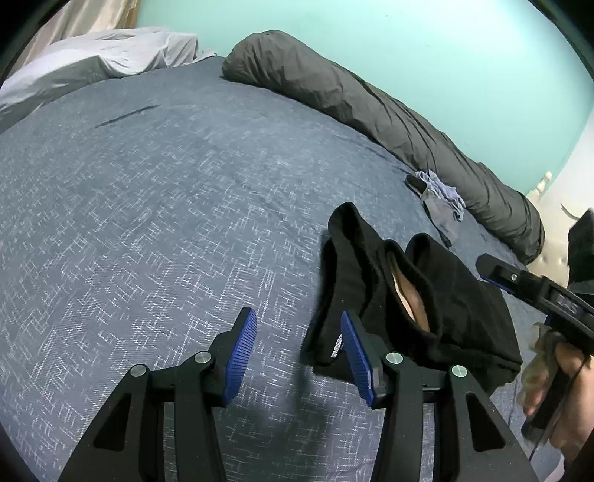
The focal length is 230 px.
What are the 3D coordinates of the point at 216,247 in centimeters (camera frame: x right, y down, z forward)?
(-7.6, -0.5, 20.5)

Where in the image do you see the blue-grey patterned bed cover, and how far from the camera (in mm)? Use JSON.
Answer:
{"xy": [148, 203], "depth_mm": 198}

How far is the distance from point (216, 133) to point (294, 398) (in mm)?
408

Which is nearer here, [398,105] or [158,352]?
[158,352]

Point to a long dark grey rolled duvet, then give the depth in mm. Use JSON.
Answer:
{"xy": [371, 107], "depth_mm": 661}

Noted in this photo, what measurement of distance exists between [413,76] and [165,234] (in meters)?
1.164

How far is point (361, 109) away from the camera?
25.82 inches

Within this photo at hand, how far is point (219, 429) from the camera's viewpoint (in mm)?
116

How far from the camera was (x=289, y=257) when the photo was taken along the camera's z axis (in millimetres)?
236

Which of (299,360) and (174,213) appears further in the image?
(174,213)

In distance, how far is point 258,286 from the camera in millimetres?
199

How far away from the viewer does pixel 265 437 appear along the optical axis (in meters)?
0.125

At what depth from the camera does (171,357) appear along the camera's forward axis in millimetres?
131

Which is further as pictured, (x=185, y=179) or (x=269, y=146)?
(x=269, y=146)

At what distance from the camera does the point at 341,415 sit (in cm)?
15.9

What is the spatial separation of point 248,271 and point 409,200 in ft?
1.573

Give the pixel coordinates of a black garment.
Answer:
(456,296)

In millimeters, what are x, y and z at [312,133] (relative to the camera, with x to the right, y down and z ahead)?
(39, -302, 524)

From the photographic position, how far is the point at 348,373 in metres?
0.170

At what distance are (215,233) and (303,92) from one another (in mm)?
681
